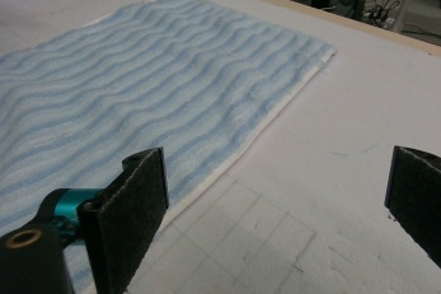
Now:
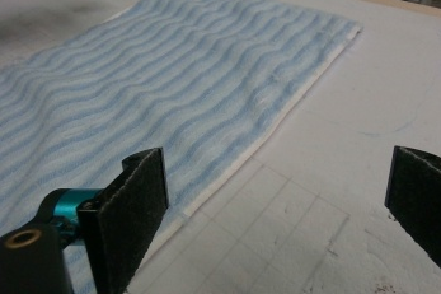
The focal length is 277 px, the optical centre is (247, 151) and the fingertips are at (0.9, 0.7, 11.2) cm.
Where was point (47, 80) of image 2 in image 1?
[17, 84]
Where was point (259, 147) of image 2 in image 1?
[233, 163]
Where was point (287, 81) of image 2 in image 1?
[263, 99]
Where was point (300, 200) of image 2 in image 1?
[270, 216]
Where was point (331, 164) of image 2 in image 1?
[301, 182]
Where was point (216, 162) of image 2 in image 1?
[190, 176]
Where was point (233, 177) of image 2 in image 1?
[205, 192]
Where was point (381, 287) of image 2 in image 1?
out of view
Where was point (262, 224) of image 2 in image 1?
[232, 240]
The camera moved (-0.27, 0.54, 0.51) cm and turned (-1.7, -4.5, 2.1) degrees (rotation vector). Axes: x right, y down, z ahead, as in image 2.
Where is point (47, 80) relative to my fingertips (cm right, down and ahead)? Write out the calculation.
In image 1: (17, 84)
Lens distortion: small
Corrected for the turn = (17, 84) rotated by (1.7, 4.5, -2.1) degrees = (48, 87)
Disparity in y = 87 - 80 = 7 px, too small to triangulate
Depth: about 24.9 cm
Right of the camera = (x - centre x) * depth / focal length = (47 - 247) * 24.9 / 277 = -18.0 cm
Down from the camera = (y - centre y) * depth / focal length = (80 - 151) * 24.9 / 277 = -6.4 cm
Offset = (right, down, depth) - fingertips = (-18.0, -6.4, 24.9) - (0.9, 0.7, 11.2) = (-18.9, -7.1, 13.7) cm
Would closing now pinch that exact spot? no
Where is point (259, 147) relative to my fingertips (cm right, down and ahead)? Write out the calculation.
In image 1: (233, 163)
Lens distortion: small
Corrected for the turn = (233, 163) rotated by (1.7, 4.5, -2.1) degrees = (255, 155)
Disparity in y = 155 - 147 = 8 px, too small to triangulate
Depth: about 18.7 cm
Right of the camera = (x - centre x) * depth / focal length = (259 - 247) * 18.7 / 277 = 0.8 cm
Down from the camera = (y - centre y) * depth / focal length = (147 - 151) * 18.7 / 277 = -0.3 cm
Offset = (right, down, depth) - fingertips = (0.8, -0.3, 18.7) - (0.9, 0.7, 11.2) = (-0.1, -1.0, 7.5) cm
Would closing now pinch that exact spot? no
